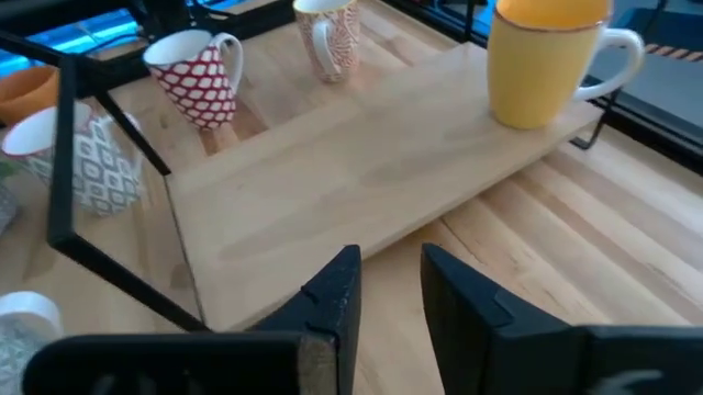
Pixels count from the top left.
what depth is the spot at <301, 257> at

That's 285 mm.

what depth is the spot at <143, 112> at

That's 540 mm.

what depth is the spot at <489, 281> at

That's 80 mm.

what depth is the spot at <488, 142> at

That's 341 mm.

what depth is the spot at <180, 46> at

That's 467 mm.

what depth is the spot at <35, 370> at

That's 35 mm.

